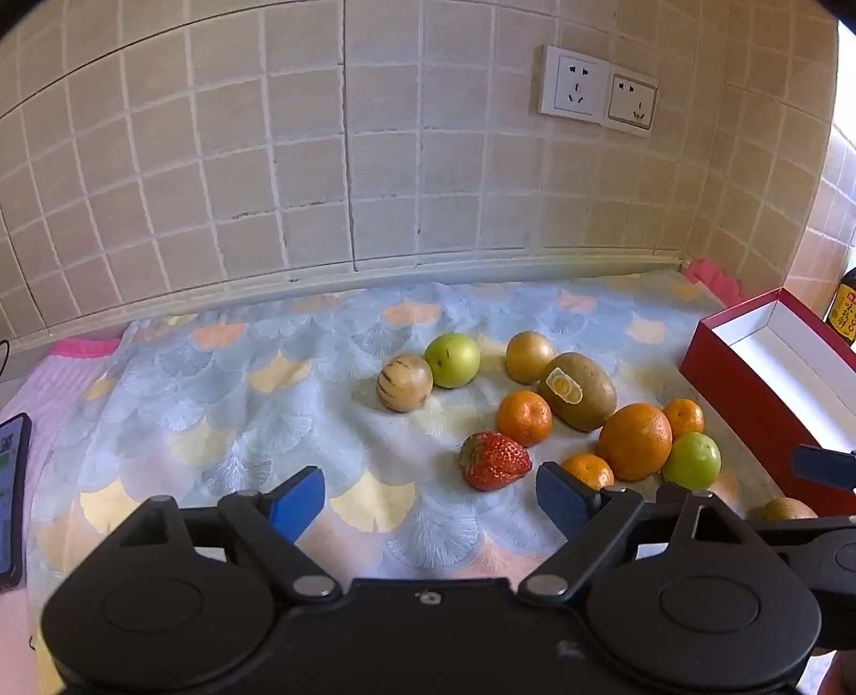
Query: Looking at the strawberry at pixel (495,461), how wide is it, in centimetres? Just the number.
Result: 4.3
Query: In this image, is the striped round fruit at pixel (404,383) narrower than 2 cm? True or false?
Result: False.
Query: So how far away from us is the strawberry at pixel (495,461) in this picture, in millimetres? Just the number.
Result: 244
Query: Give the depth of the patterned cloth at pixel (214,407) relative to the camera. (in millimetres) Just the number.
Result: 303
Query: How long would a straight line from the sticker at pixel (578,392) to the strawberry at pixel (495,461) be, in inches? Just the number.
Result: 3.7
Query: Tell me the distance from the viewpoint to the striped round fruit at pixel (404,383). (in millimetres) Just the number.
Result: 297
